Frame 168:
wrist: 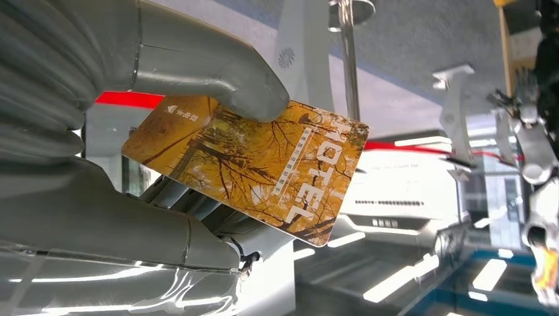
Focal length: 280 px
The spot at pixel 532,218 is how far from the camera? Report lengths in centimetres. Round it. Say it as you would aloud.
one hundred twenty-six centimetres
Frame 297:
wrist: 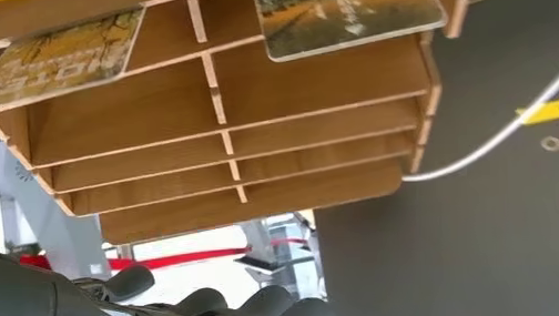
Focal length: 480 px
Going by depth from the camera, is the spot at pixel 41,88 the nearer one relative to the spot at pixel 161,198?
yes
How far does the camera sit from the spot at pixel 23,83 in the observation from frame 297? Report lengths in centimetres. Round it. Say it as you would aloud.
fifteen centimetres
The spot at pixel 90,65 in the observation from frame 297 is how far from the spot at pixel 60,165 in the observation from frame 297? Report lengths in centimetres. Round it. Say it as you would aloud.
thirteen centimetres
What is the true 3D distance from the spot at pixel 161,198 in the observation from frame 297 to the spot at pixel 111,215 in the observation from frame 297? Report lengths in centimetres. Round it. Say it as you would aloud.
five centimetres
